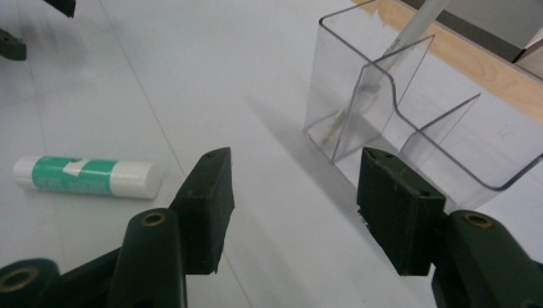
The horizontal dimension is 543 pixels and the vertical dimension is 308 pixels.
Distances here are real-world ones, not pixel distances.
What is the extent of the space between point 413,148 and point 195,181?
0.11 m

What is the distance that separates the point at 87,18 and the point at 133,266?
407mm

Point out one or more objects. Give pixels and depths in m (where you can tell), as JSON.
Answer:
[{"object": "thin white stick", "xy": [418, 21], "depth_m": 0.155}, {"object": "organizer", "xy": [411, 122]}]

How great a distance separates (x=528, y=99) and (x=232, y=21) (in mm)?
349

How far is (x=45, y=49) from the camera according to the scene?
1.022 ft

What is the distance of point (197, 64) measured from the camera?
0.982 ft

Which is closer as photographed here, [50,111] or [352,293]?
[352,293]

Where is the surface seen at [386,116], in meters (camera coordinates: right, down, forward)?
(0.061, -0.020, 0.148)

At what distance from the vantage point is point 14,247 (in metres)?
0.19

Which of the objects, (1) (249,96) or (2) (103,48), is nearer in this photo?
(1) (249,96)

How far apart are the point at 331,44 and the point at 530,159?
0.12 m

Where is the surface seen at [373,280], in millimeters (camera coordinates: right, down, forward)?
(65, 81, 177)

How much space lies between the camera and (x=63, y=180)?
0.19 metres

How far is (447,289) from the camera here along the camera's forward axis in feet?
0.21

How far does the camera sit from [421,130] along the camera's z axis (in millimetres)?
143

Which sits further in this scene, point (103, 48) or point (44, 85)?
point (103, 48)

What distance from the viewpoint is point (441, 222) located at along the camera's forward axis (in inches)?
2.76

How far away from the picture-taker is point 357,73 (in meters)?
0.15
